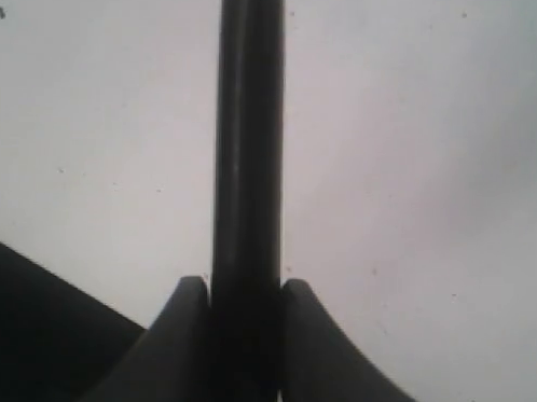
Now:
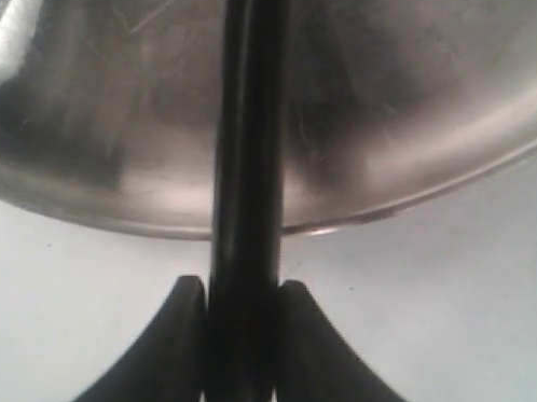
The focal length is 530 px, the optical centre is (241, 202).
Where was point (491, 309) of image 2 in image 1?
out of view
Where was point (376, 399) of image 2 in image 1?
on the gripper
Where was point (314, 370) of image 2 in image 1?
on the gripper
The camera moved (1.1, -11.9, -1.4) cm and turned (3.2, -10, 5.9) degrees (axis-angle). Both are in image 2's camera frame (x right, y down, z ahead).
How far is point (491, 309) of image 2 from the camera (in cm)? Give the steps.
Match in image 1: out of view, so can't triangulate
Estimated depth ≈ 14.8 cm
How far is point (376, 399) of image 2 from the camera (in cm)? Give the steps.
Match in image 1: it moves with the camera, so can't triangulate
Estimated depth ≈ 7.3 cm
